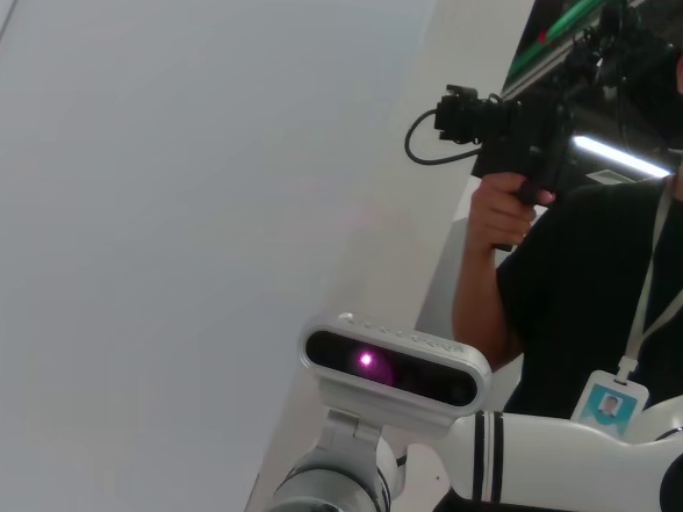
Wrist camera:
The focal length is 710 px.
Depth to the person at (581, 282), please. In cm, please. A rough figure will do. It's roughly 85 centimeters from the lens.
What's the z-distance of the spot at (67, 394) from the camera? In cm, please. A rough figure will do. Estimated at 66 centimeters.
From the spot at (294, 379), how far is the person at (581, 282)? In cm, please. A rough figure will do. Around 38 centimeters, point to point.
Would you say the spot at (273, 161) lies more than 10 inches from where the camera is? Yes
